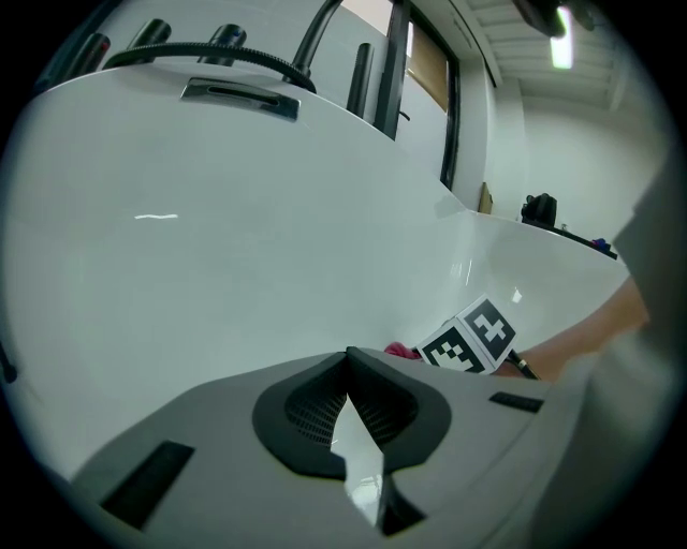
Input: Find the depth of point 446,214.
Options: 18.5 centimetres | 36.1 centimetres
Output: 36.1 centimetres
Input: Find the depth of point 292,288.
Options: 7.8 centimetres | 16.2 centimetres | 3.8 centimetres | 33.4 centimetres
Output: 16.2 centimetres
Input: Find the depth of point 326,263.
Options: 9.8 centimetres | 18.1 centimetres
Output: 18.1 centimetres
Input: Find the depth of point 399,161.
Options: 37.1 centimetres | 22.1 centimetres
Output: 22.1 centimetres
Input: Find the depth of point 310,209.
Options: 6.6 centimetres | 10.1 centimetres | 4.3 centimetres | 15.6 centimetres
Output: 15.6 centimetres
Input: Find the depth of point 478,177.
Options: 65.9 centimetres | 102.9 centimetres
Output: 102.9 centimetres
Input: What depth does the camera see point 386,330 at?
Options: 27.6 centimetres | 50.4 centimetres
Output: 27.6 centimetres
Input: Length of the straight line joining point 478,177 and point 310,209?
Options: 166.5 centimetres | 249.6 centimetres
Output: 166.5 centimetres
